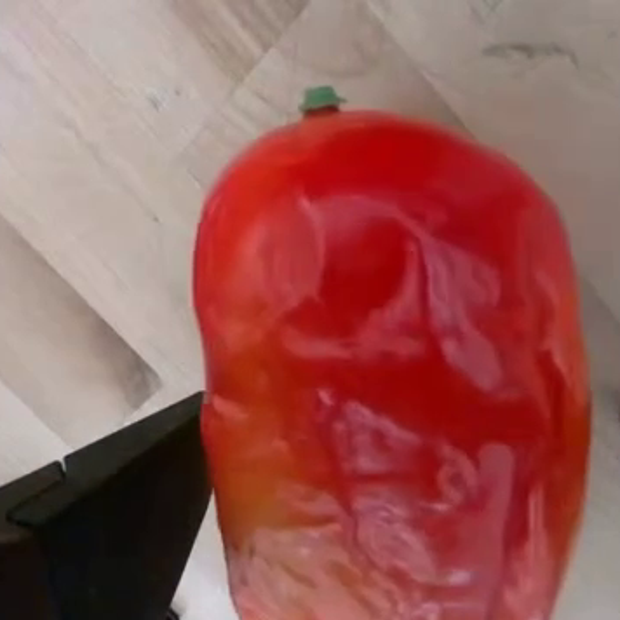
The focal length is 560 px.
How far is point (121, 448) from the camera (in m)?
0.078
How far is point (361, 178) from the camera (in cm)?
7.0
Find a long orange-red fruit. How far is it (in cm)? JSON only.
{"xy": [394, 364], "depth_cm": 7.1}
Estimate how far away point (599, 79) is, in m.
0.083
